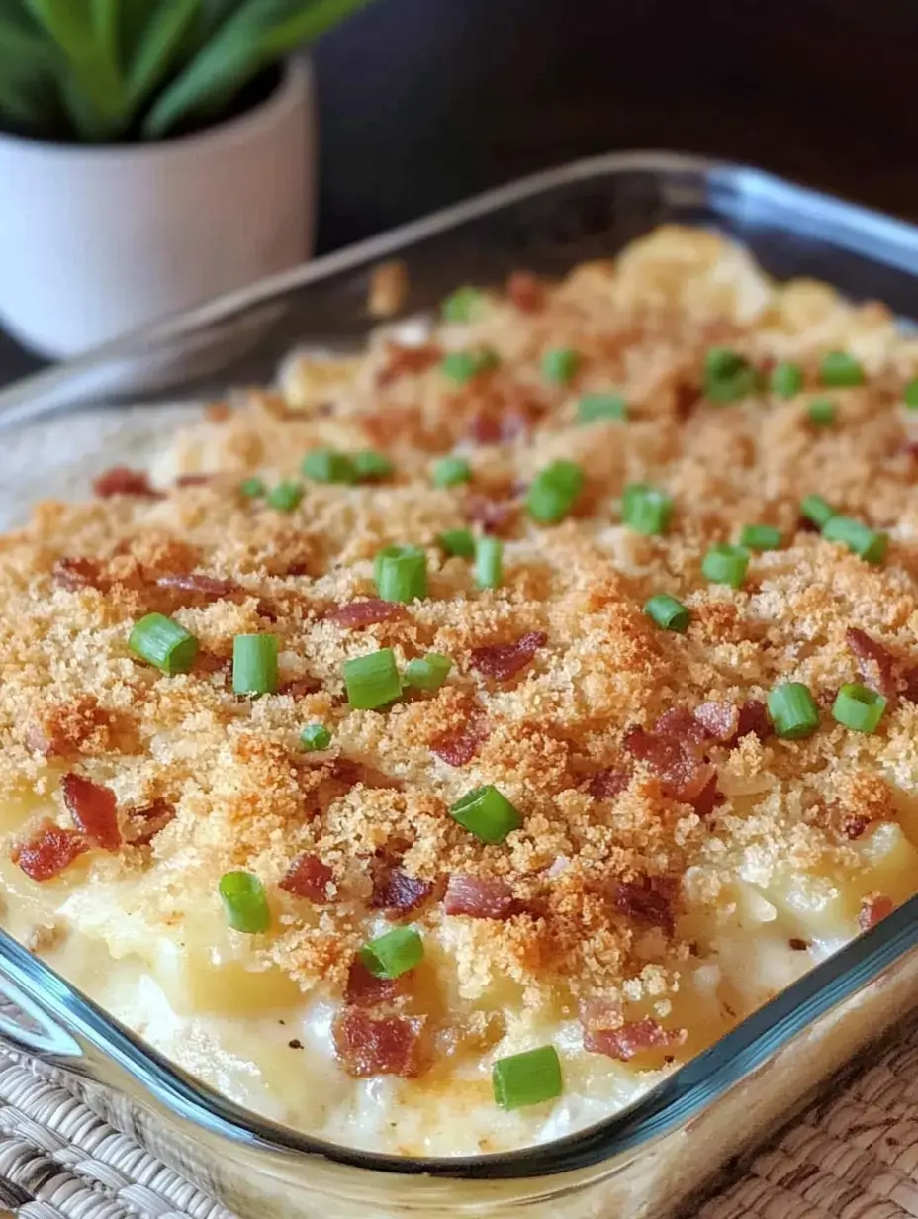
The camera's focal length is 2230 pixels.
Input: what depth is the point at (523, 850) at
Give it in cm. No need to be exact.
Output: roughly 38 cm
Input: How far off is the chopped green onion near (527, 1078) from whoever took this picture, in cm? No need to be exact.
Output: roughly 36 cm
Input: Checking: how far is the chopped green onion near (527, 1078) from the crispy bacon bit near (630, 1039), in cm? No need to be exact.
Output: roughly 2 cm
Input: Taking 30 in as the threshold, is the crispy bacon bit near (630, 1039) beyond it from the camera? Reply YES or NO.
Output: NO
